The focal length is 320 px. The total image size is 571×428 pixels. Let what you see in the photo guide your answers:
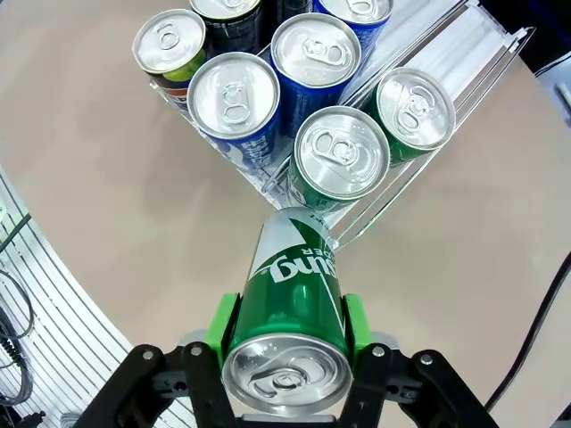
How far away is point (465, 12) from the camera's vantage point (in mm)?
294

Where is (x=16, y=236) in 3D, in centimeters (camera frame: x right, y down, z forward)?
(-49.4, 2.6, 44.5)

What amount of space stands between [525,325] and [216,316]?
398 millimetres

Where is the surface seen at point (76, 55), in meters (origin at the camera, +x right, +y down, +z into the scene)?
(-0.260, -0.209, 0.302)

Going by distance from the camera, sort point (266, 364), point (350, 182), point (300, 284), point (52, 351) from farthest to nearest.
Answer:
1. point (52, 351)
2. point (350, 182)
3. point (300, 284)
4. point (266, 364)

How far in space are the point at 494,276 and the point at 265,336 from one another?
1.071ft

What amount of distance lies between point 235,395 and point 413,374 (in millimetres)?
66

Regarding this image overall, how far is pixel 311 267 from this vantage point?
0.455 ft

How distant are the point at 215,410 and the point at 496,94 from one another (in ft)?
1.337

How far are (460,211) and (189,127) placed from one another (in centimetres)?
29.7

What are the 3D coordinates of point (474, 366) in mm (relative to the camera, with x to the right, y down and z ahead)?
(232, 176, 316)

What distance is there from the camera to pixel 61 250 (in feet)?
1.021

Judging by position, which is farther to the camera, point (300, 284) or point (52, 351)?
point (52, 351)

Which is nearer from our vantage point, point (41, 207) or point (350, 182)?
point (350, 182)

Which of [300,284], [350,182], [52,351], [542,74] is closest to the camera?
[300,284]

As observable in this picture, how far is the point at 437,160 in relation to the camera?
1.002ft

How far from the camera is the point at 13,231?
1.287 ft

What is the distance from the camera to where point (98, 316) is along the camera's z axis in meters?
0.450

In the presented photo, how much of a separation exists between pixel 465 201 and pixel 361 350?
0.889 ft

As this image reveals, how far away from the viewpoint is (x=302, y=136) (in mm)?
165

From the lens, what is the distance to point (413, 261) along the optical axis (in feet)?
1.018

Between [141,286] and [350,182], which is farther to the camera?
[141,286]

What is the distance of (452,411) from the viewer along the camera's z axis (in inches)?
2.85
